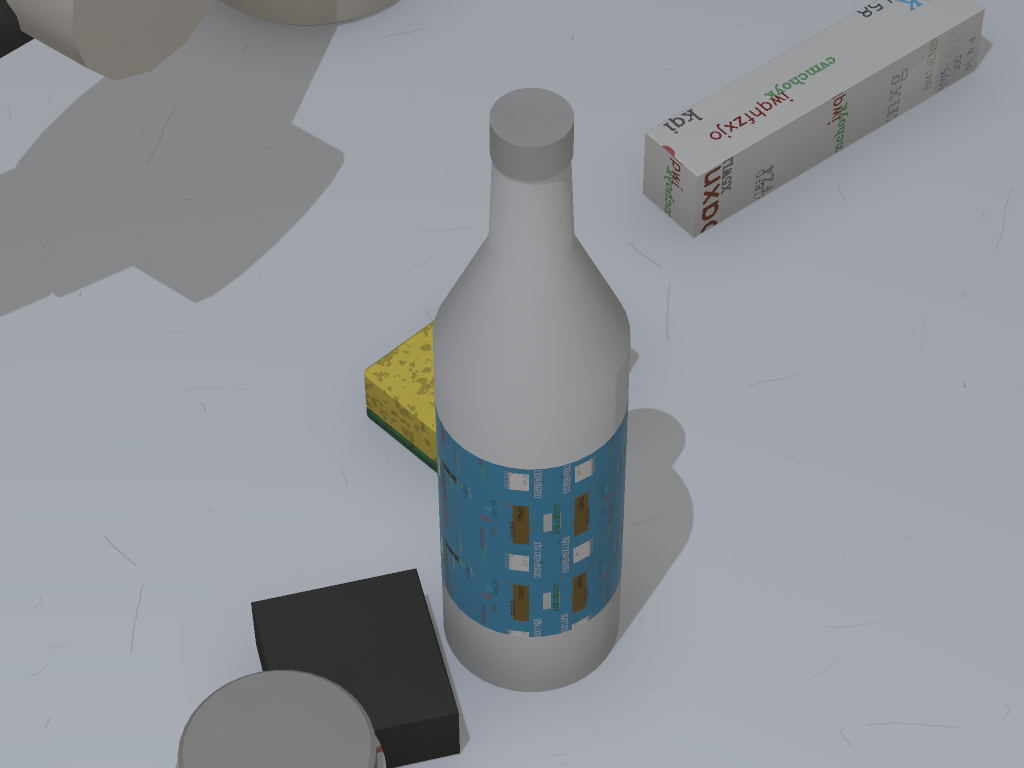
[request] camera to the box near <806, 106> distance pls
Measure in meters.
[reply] 1.40 m
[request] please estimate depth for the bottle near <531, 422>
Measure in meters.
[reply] 1.10 m
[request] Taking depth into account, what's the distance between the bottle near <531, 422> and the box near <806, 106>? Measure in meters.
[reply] 0.36 m
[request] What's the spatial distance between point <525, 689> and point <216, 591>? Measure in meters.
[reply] 0.14 m
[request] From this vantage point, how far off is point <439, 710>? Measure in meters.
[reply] 1.19 m
